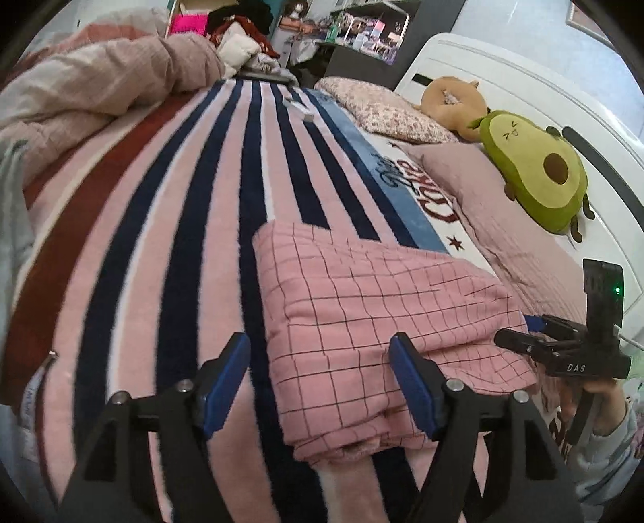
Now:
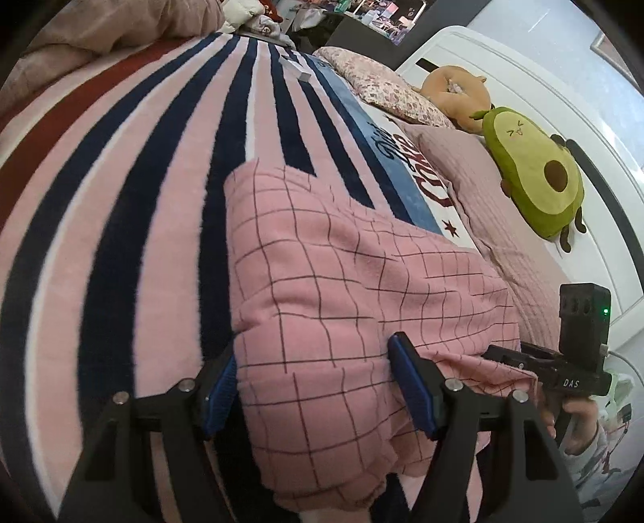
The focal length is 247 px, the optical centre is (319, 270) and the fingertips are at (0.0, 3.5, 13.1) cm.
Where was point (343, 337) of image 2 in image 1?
[336, 335]
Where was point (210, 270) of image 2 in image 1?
[250, 304]
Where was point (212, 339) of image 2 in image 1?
[253, 351]
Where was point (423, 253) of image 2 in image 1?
[410, 270]
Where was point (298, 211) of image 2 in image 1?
[303, 258]
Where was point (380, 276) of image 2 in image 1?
[371, 291]
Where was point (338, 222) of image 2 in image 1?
[334, 259]
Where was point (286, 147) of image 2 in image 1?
[298, 196]
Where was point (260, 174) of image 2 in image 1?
[276, 233]
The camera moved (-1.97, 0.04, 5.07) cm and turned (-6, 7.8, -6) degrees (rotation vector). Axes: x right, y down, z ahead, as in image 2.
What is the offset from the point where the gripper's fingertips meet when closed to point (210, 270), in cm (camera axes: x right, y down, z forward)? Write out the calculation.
Same point in image 1: (250, 304)
Lens distortion: small
Without the rotation = (250, 304) rotated by (6, -7.8, 6) degrees = (211, 269)
Disparity in x = 211 - 210 = 1 px, too small to triangulate
Depth ≈ 13.1 cm
Right of the camera ≈ -6.2 cm
Down from the camera ≈ 0.0 cm
Offset = (right, down, depth) - fingertips = (-6.2, 0.0, 13.1) - (0.0, 3.5, 13.1) = (-6.2, -3.5, 0.0) cm
Between the fingers? no
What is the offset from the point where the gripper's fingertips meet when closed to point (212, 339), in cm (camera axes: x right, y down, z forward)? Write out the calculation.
Same point in image 1: (253, 351)
Lens distortion: small
Without the rotation = (253, 351) rotated by (6, -7.8, 6) degrees = (211, 317)
Disparity in y = 317 - 339 = -22 px
Pixels from centre = 317 - 270 = 47 px
Depth = (focal length × move down - pixels from centre × move ahead) / disparity = (247 × 0.04 - 47 × 5.07) / (-22) = (9.88 - 238.29) / (-22) = -228.41 / (-22) = 10.4 cm
Right of the camera ≈ -5.0 cm
Down from the camera ≈ 3.2 cm
Offset = (right, down, depth) - fingertips = (-5.0, 3.2, 10.4) - (0.0, 3.5, 13.1) = (-5.0, -0.3, -2.7) cm
Between the fingers? maybe
